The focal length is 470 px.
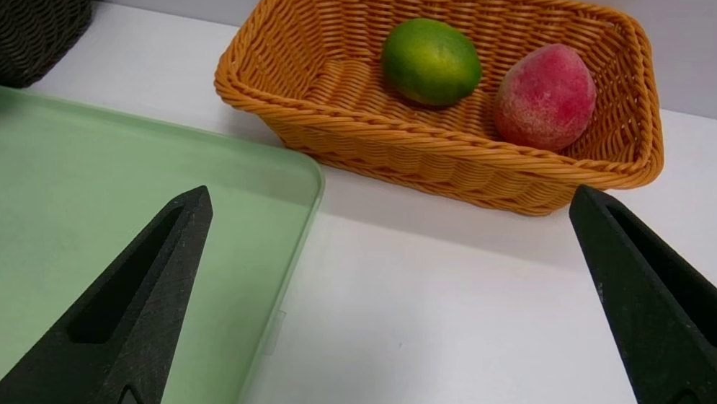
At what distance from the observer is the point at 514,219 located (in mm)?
359

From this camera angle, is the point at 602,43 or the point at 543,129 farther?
the point at 602,43

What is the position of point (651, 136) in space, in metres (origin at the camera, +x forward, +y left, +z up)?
(0.292, -0.180, 0.040)

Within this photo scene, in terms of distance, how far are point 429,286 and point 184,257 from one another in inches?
9.55

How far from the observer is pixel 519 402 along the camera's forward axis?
0.276 metres

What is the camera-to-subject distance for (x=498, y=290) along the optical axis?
322 millimetres

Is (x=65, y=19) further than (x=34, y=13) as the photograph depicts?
Yes

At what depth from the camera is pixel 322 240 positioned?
340mm

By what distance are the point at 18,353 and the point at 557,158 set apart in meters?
0.348

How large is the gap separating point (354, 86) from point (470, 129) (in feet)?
0.367

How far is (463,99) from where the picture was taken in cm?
42.5

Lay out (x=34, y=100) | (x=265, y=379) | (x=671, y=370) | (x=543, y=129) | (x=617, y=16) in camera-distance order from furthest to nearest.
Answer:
(x=34, y=100) > (x=617, y=16) > (x=543, y=129) > (x=265, y=379) > (x=671, y=370)

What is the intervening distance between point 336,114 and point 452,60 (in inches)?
4.97

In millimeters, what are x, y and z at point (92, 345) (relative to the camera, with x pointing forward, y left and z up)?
(70, 41, -22)

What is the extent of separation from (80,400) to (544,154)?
10.68 inches

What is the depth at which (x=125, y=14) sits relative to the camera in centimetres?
50.6

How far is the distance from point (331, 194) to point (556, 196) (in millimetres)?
163

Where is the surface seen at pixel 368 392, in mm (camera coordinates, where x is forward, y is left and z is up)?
(276, -6, -114)

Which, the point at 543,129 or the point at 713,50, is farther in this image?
the point at 713,50

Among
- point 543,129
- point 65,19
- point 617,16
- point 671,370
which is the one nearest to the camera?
point 671,370

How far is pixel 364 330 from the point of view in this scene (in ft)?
0.984

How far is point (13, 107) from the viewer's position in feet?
1.329

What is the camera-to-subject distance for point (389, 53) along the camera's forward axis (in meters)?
0.384
